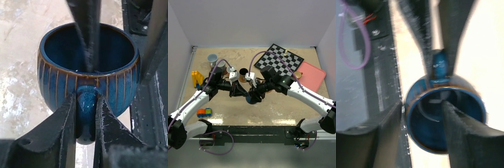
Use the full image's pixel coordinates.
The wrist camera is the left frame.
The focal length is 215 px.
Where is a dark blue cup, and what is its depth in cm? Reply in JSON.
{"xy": [57, 79], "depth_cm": 14.7}
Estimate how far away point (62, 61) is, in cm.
19.6
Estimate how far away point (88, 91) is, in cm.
13.8
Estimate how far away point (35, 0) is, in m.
0.445
